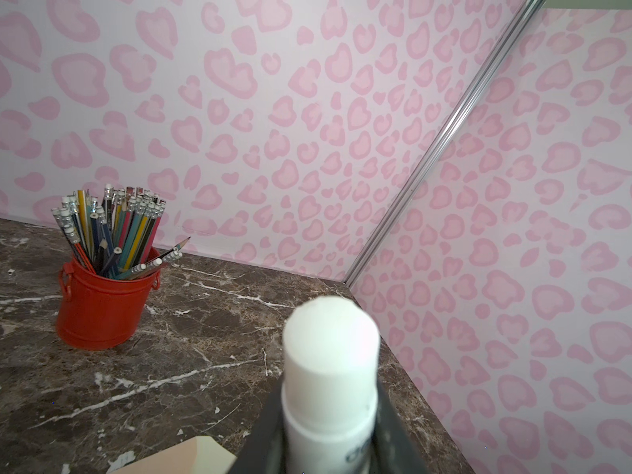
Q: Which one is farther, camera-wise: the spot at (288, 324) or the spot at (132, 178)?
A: the spot at (132, 178)
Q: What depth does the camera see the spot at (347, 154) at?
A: roughly 72.2 centimeters
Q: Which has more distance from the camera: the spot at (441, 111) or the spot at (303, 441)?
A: the spot at (441, 111)
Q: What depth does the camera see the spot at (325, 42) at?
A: roughly 56.2 centimeters
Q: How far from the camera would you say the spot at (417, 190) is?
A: roughly 86.8 centimeters
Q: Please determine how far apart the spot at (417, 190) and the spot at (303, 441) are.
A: roughly 89.6 centimeters
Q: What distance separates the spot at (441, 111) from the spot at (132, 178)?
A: roughly 81.6 centimeters
